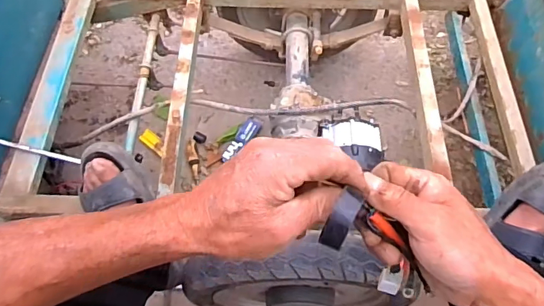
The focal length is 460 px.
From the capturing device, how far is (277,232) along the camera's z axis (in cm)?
31.0

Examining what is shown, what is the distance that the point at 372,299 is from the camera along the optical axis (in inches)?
36.18

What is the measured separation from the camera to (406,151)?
1243 millimetres

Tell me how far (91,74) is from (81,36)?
0.391 metres

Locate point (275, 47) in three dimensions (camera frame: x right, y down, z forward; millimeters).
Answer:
(10, -281, 1221)

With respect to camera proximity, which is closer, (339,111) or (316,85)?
(339,111)

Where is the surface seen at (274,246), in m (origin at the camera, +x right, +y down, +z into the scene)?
(0.002, 0.063, 0.314)

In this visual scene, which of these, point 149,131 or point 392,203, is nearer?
point 392,203

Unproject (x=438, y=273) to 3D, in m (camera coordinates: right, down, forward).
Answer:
(0.116, 0.084, 0.324)

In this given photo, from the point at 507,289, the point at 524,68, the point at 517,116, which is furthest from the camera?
the point at 524,68

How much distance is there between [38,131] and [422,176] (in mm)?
794

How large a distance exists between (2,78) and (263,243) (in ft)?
2.761

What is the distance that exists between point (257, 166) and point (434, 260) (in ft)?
0.454

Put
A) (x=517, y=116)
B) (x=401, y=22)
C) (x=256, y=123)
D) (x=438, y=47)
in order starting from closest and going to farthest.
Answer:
(x=517, y=116)
(x=401, y=22)
(x=256, y=123)
(x=438, y=47)

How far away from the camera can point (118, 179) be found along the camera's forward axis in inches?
28.97

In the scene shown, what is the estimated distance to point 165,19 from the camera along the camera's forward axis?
4.135 ft

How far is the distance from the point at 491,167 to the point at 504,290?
0.637m

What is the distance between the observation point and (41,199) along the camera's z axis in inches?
33.31

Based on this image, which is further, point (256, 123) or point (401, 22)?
point (256, 123)

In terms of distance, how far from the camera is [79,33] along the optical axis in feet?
3.347

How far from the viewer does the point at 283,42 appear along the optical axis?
119.6cm

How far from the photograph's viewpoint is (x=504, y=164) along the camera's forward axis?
0.882m

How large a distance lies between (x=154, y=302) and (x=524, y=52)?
0.996 metres
